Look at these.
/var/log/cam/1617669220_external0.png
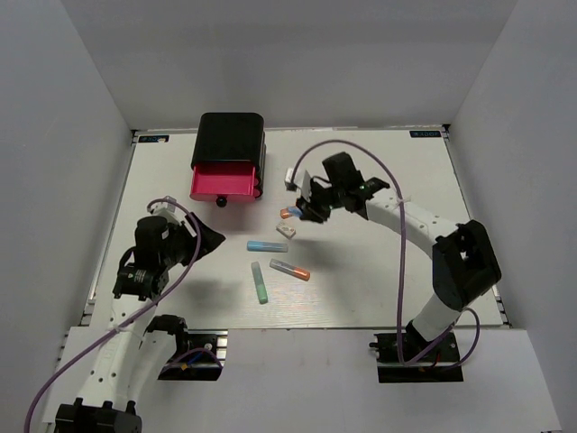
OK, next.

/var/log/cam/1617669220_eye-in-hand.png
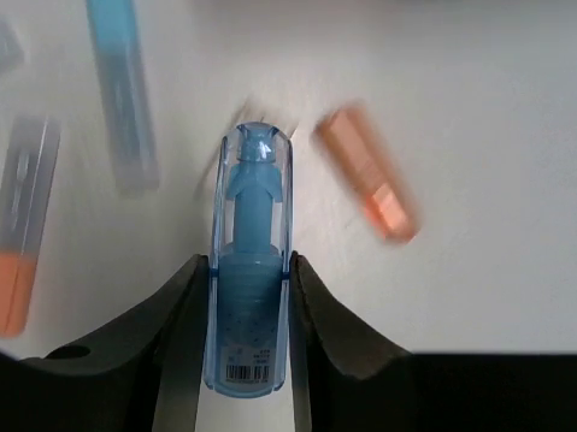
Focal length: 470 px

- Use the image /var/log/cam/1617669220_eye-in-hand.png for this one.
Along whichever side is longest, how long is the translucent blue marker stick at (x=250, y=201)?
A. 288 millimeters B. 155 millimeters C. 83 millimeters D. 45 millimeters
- C. 83 millimeters
